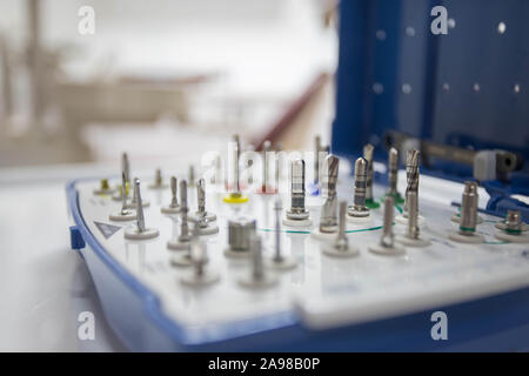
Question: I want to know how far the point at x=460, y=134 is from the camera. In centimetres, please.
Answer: Maybe 28.1 centimetres.

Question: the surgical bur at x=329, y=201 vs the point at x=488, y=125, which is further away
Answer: My answer is the point at x=488, y=125.

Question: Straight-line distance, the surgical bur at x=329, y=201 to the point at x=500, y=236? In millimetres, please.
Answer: It's about 46 millimetres.

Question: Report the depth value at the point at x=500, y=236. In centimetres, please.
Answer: The point at x=500, y=236 sits about 21.3 centimetres away.

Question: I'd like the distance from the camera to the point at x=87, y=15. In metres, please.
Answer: Somewhere near 0.279 metres.

